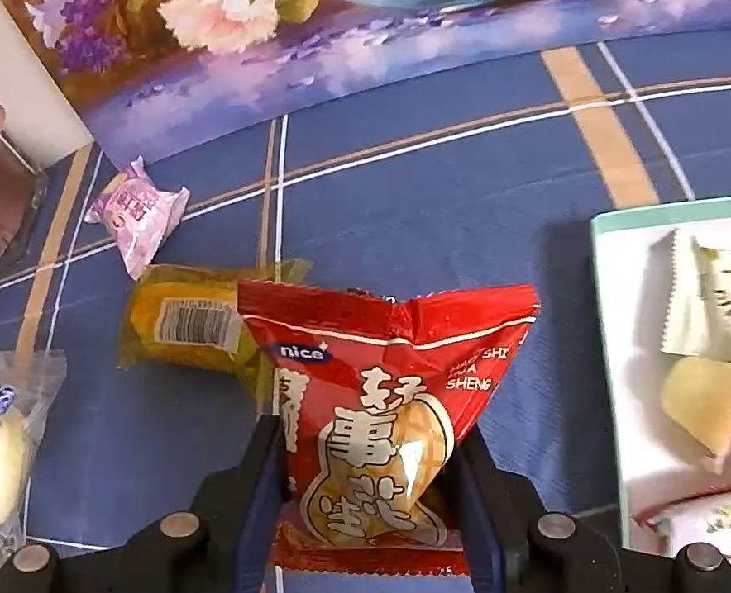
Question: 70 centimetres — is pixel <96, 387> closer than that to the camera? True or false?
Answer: True

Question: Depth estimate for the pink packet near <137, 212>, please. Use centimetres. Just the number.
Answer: 31.1

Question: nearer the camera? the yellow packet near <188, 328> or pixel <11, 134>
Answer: yellow packet near <188, 328>

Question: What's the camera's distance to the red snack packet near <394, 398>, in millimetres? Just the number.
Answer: 97

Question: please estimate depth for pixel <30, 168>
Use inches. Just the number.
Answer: 17.0

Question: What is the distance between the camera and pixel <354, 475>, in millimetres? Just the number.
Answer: 95

